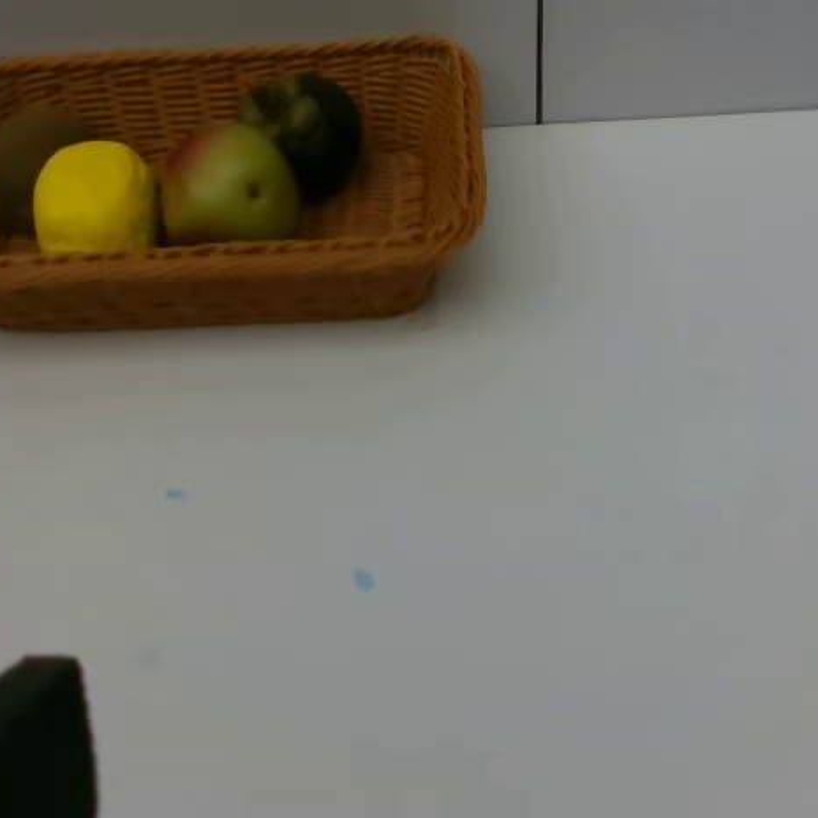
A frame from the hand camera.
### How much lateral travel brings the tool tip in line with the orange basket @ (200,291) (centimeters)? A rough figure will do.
left: 12

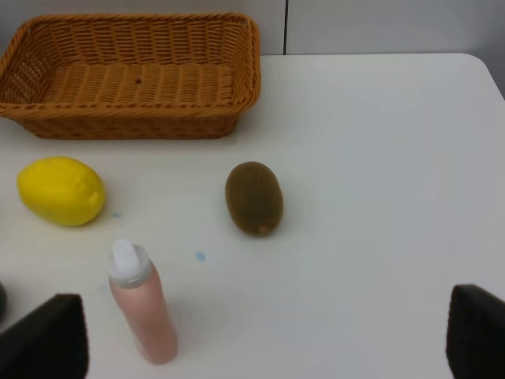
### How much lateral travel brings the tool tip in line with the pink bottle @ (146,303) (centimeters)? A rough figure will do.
left: 7

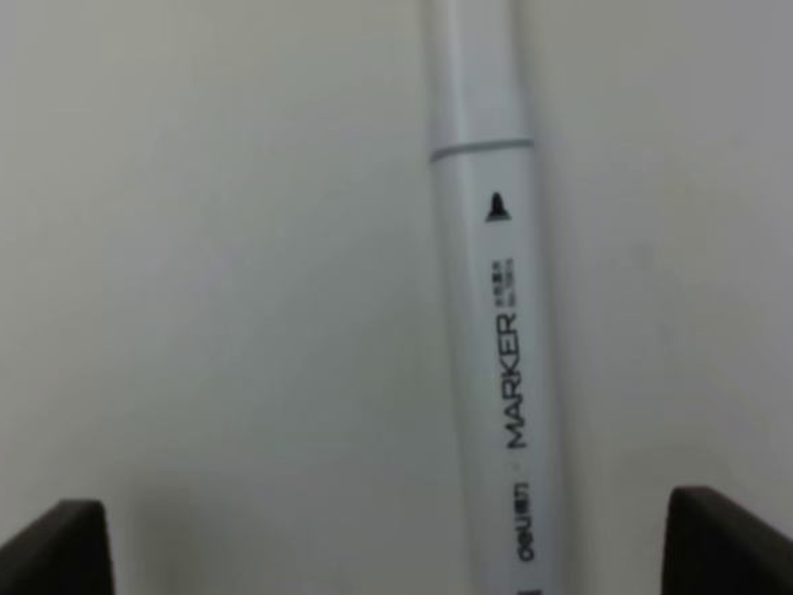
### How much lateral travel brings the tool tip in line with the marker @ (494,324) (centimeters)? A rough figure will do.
right: 2

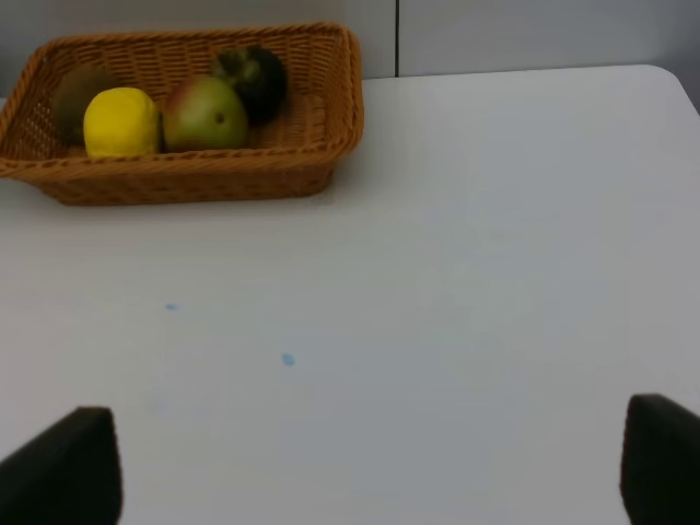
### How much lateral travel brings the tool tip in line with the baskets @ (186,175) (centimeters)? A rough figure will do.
left: 12

